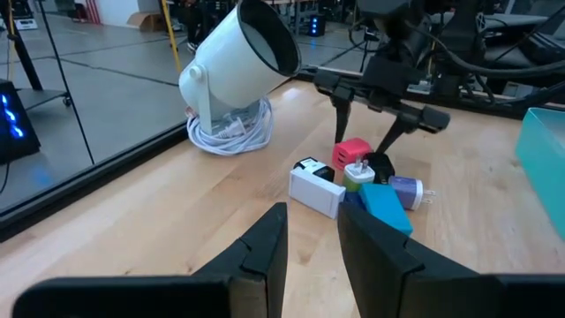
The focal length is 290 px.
> Find the distance between pixel (129, 58) and the camera.
4.25 m.
> Which of pixel (126, 103) and pixel (335, 44) is the camera farther from?
Pixel (335, 44).
> Find the depth of pixel (291, 115).
0.54 m.
